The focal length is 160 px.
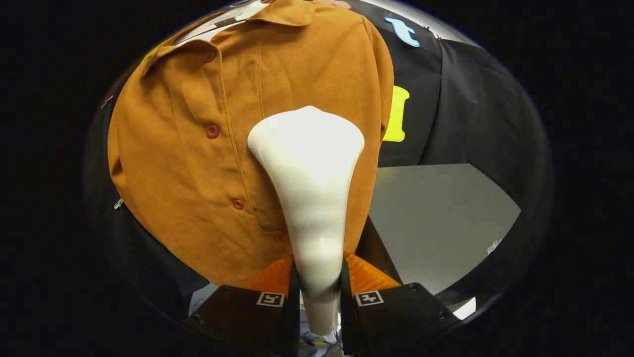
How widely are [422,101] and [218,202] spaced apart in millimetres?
933

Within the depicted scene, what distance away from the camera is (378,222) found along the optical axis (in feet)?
0.69

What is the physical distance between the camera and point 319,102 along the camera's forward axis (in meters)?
0.13

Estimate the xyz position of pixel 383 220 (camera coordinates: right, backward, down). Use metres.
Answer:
(0.089, -0.215, 0.057)

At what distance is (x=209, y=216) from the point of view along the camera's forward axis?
165mm

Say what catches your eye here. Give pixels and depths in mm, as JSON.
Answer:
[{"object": "grey desk", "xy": [436, 222], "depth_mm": 199}, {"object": "orange shirt", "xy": [208, 149], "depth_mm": 127}, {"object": "garment steamer", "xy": [309, 198], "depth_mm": 106}]

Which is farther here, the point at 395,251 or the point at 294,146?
the point at 395,251

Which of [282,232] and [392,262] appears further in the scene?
[282,232]

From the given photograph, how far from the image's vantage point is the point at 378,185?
0.29m

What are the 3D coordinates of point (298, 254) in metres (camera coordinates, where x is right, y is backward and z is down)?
(-0.016, -0.106, 0.056)

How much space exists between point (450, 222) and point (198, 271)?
1.501 feet

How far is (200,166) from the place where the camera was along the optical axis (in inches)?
5.25

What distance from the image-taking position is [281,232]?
195 millimetres

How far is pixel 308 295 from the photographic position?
0.326ft

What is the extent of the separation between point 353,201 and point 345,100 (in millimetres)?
128

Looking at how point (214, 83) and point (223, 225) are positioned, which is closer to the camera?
point (214, 83)

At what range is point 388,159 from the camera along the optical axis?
76.5cm

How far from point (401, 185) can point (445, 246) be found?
0.528 ft
